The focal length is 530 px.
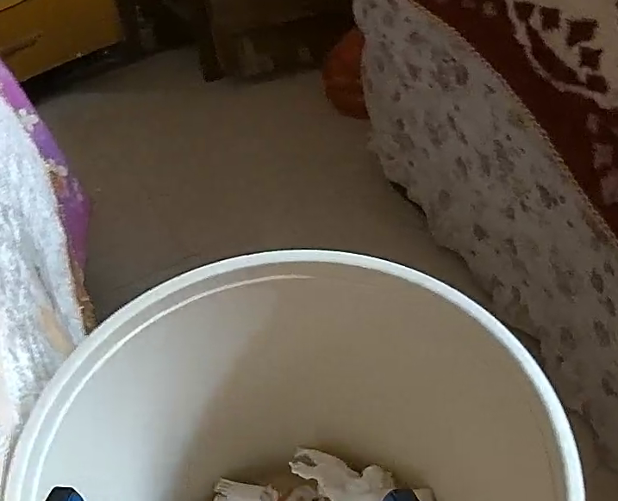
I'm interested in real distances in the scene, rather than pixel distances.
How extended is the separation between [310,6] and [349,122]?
0.381 metres

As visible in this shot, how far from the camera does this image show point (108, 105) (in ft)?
4.395

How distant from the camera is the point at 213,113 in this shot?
1.225m

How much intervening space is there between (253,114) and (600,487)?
3.307 ft

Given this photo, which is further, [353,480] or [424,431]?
[353,480]

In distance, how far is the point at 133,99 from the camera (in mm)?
1348

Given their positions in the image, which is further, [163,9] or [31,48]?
[163,9]

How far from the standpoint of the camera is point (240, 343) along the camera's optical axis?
322 mm

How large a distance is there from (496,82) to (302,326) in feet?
1.156

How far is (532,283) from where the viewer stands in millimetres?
591

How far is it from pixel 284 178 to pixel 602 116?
0.679 m

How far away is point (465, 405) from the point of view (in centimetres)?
28.2

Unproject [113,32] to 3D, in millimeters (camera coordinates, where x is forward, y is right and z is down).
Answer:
(1304, -498, -622)

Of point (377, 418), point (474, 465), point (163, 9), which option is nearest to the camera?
point (474, 465)

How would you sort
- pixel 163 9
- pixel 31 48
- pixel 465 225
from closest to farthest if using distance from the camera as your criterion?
pixel 465 225 → pixel 31 48 → pixel 163 9

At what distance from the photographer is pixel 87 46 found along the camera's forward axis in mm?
1295

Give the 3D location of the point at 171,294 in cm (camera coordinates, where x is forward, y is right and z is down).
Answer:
(28.3, -7.5, 2.3)

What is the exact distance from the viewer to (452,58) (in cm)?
57.3

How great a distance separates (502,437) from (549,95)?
1.054ft

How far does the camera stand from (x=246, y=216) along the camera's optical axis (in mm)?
930

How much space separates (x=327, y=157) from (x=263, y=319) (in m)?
0.761

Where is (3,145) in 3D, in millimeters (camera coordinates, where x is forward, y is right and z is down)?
(468, -298, -120)
